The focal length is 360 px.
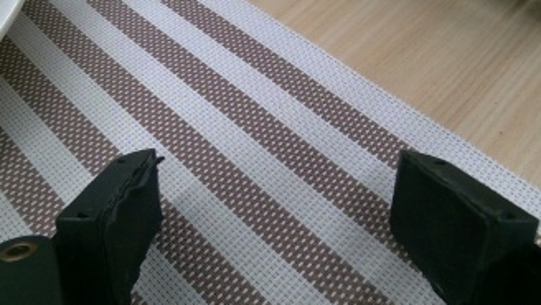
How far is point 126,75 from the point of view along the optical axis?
0.130 metres

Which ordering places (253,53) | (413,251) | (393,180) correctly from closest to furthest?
(413,251) < (393,180) < (253,53)

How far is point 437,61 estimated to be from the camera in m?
0.141

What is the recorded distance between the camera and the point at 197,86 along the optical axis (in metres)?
0.129

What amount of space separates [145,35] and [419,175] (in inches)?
4.51

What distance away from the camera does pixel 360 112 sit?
0.416 ft

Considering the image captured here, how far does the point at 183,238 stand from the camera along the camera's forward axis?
0.329 ft

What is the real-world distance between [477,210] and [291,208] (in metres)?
0.052

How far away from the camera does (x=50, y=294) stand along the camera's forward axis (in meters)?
0.047

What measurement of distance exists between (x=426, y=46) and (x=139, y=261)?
131 mm

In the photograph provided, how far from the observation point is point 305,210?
0.351 feet

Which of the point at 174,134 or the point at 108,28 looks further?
the point at 108,28

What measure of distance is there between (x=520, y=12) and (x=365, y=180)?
11.2 centimetres

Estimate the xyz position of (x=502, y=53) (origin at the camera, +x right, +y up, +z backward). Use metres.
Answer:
(0.090, 0.039, -0.146)

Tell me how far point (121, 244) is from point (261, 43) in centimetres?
10.0

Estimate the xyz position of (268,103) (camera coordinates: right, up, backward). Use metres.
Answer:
(-0.001, 0.017, -0.127)

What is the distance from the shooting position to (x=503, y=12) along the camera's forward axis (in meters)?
0.158

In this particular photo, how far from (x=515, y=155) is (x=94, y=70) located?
14.9cm

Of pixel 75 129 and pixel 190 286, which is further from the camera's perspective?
pixel 75 129

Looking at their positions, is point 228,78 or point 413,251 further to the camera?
point 228,78

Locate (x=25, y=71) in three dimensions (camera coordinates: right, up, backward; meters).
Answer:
(-0.092, 0.030, -0.128)

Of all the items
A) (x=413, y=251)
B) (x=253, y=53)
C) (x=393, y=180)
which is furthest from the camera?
(x=253, y=53)

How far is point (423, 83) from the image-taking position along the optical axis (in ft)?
0.444
